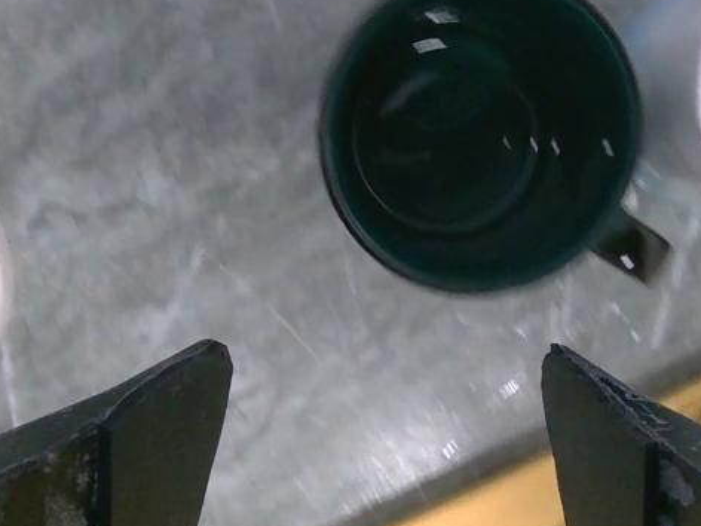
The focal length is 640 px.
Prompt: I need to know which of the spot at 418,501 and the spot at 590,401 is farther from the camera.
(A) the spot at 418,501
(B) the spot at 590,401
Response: (A)

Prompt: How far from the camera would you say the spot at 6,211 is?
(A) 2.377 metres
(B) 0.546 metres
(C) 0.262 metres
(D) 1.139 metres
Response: (C)

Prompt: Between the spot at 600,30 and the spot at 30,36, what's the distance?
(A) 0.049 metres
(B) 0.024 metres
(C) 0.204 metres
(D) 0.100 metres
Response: (C)

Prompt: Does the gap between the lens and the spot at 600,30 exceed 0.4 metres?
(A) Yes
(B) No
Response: (B)

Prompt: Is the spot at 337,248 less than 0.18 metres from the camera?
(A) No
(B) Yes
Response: (A)

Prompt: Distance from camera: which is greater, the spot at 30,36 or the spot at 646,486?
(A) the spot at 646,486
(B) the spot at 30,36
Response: (B)

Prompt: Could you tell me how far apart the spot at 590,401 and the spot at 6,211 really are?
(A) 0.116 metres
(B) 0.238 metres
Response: (B)

